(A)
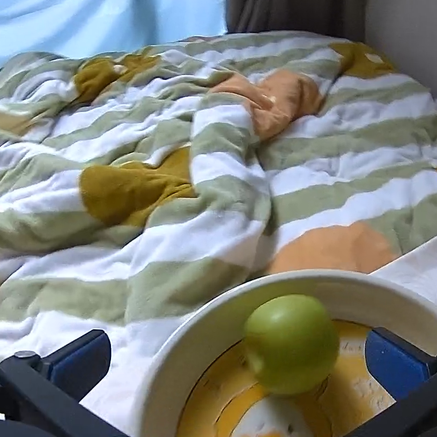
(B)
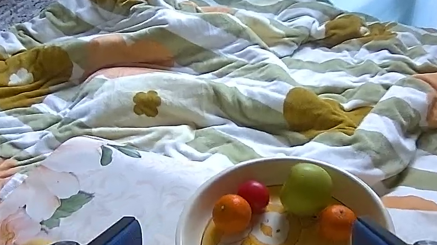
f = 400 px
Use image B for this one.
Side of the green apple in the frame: right.
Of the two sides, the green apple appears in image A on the right.
